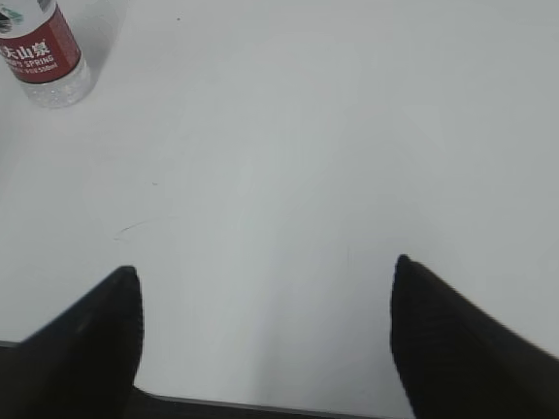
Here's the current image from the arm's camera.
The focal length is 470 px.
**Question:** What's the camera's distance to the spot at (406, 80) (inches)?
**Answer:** 17.9

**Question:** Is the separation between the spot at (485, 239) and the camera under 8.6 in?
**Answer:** No

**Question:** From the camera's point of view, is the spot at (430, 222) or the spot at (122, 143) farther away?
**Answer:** spot at (122, 143)

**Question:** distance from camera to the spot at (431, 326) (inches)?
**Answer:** 3.8

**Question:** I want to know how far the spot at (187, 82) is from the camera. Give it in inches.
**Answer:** 18.5

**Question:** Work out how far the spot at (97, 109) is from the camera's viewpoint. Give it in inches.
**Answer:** 18.0

